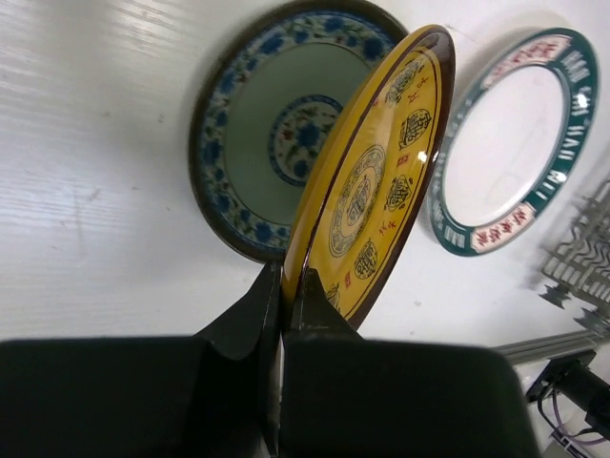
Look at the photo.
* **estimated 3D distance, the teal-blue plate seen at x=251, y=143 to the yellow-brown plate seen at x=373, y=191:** 0.07 m.
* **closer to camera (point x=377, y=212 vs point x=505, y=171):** Point x=377, y=212.
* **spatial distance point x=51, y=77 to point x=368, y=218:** 0.16 m.
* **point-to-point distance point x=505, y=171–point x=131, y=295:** 0.30 m.
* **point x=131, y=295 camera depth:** 0.21 m.
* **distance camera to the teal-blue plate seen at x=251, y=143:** 0.20 m.
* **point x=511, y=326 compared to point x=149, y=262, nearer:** Point x=149, y=262.
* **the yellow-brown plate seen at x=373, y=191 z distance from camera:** 0.19 m.
